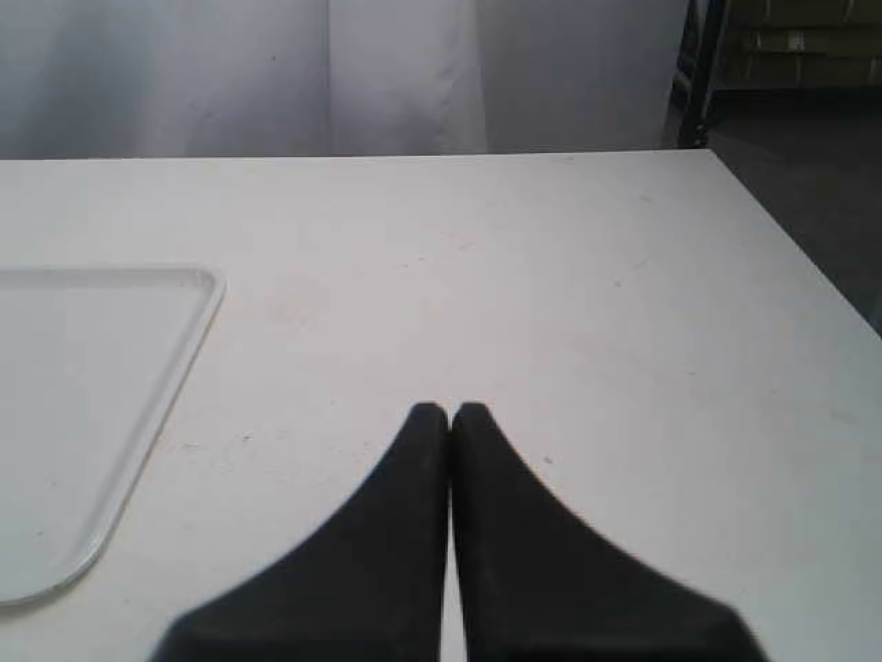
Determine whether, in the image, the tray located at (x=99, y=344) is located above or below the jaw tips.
above
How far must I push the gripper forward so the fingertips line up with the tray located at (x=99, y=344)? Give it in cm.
29.6
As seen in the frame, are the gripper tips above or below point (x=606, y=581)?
above
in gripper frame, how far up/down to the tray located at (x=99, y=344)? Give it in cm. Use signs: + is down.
10.2
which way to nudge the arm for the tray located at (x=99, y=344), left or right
left
